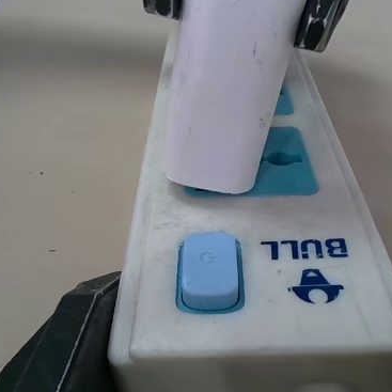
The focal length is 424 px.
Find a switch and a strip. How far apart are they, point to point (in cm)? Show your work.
Switch: at (207, 269), depth ~ 7.8 cm
Strip: at (263, 280), depth ~ 8.0 cm
Difference in the image plane ~ 1.1 cm
Depth difference = 8.0 - 7.8 = 0.2 cm
Straight-line distance = sqrt(difference in the image plane**2 + depth difference**2) = sqrt(1.1**2 + 0.2**2) = 1.1 cm
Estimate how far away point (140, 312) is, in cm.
7.5
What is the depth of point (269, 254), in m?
0.085
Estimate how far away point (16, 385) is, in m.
0.060
